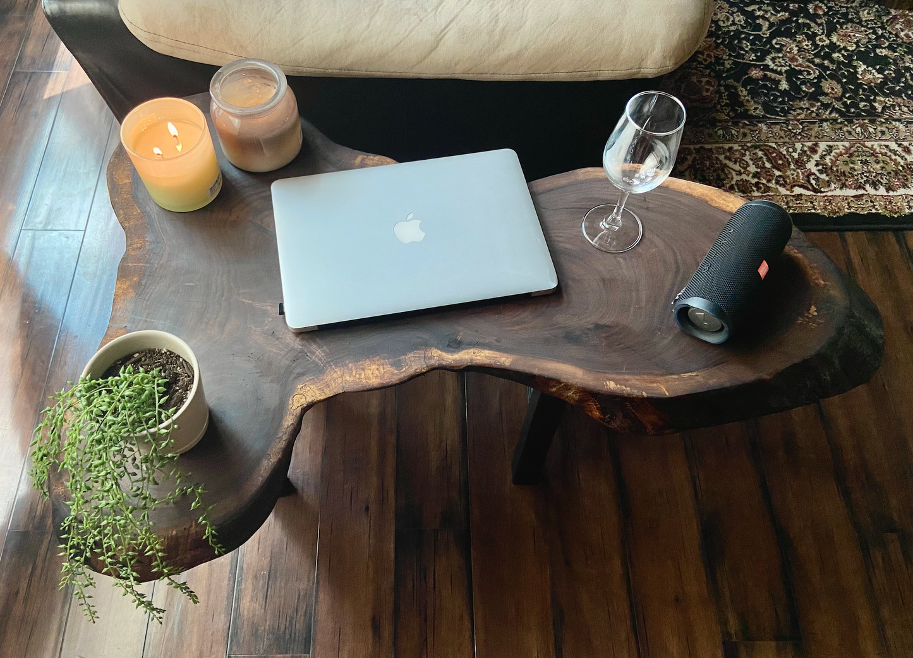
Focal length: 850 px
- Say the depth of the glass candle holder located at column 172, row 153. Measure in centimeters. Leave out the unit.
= 99.2
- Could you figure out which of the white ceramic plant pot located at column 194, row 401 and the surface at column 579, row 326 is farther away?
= surface at column 579, row 326
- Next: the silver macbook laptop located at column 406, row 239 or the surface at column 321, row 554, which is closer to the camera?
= silver macbook laptop located at column 406, row 239
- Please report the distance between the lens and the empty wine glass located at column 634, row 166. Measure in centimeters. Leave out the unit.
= 96.4
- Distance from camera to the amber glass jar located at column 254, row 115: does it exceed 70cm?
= yes
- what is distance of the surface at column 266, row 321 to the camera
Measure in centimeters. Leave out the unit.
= 97.1
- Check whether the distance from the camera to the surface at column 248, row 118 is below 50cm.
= no
